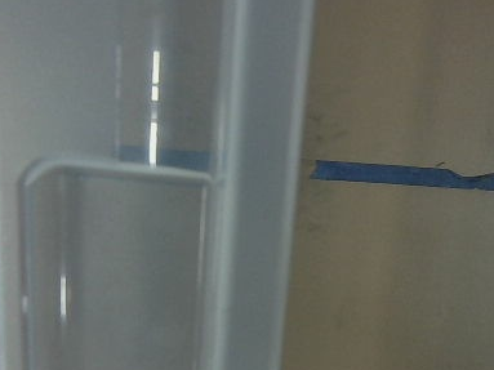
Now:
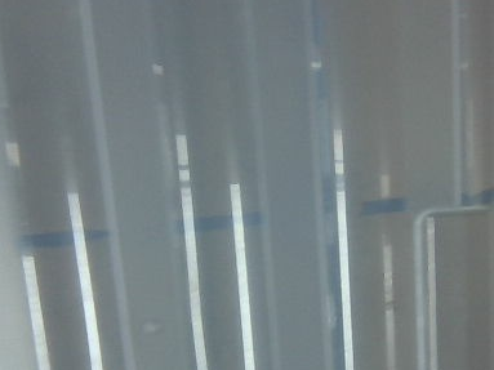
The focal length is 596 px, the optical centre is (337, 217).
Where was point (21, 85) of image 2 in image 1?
out of view
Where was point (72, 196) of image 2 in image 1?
out of view
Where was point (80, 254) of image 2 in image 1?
out of view
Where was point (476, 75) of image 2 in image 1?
out of view
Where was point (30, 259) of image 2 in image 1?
out of view
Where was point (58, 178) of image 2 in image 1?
out of view
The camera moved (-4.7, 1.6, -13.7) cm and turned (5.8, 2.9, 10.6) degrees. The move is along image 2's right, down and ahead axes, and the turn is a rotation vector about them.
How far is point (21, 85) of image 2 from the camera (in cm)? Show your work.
In image 1: out of view, so can't triangulate
Estimated depth ≈ 39.1 cm
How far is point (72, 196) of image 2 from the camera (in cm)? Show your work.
In image 1: out of view, so can't triangulate
Estimated depth ≈ 40.9 cm
